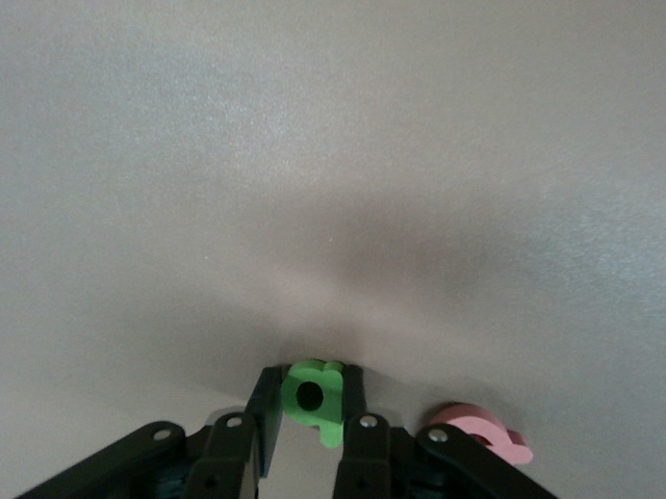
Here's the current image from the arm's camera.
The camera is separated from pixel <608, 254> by 14 cm.
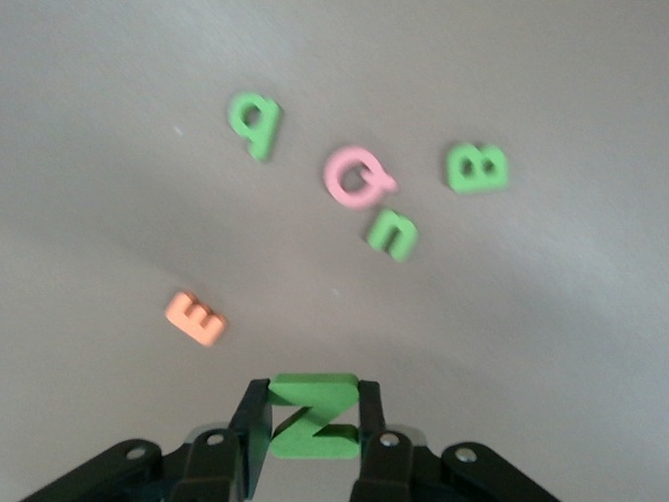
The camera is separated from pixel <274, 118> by 24 cm.
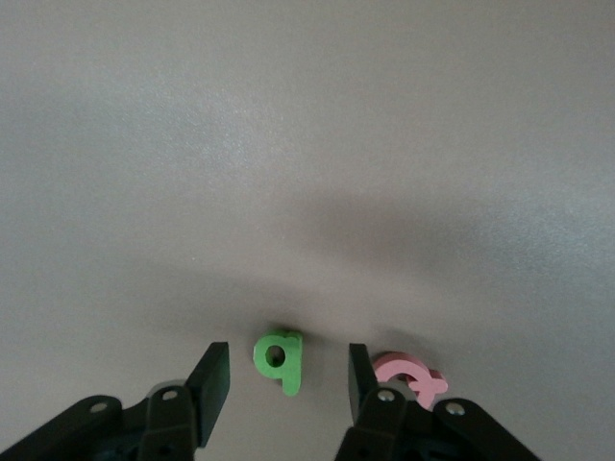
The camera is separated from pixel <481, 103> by 17 cm.
